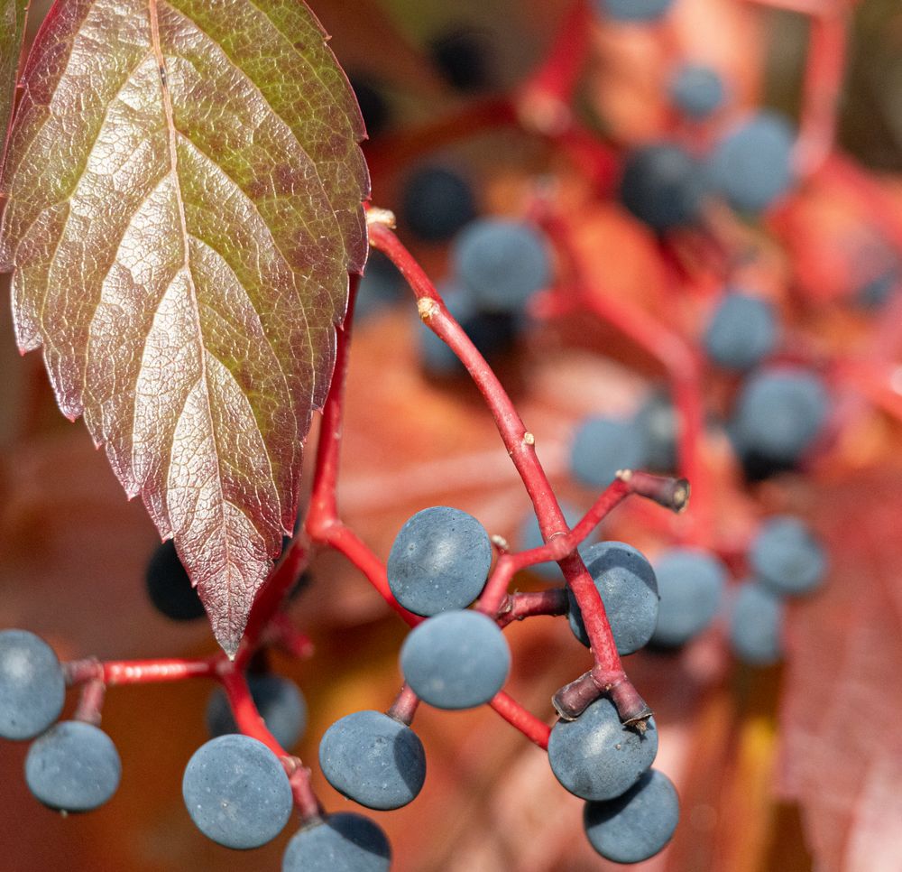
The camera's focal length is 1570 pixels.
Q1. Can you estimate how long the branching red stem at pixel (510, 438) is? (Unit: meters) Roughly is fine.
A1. 0.03 m

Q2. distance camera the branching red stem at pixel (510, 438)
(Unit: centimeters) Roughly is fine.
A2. 9 cm

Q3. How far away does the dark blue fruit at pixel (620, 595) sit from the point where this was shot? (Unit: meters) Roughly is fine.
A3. 0.09 m

